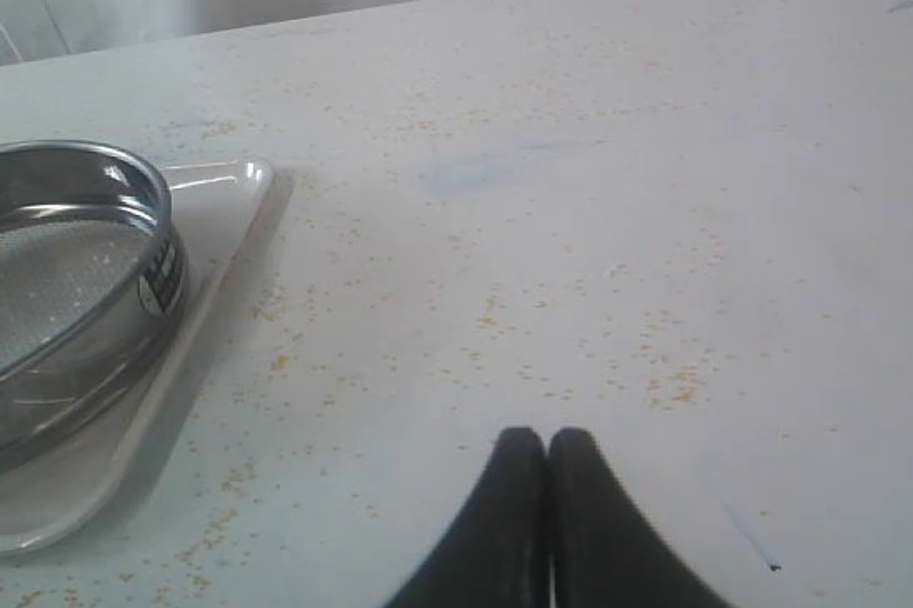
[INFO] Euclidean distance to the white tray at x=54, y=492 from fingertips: 28.2 cm
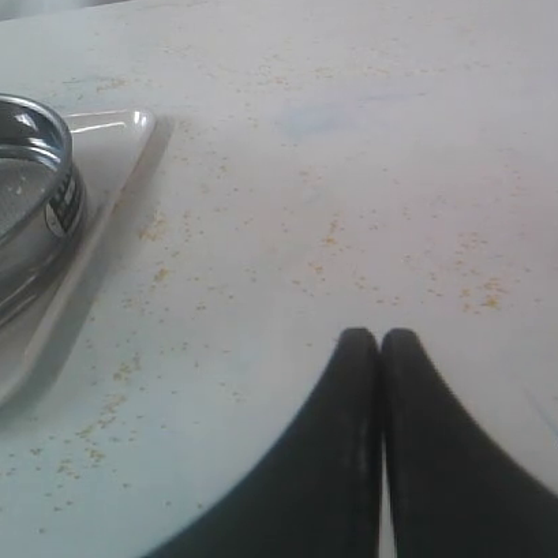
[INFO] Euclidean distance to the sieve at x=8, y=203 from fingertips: 38.1 cm
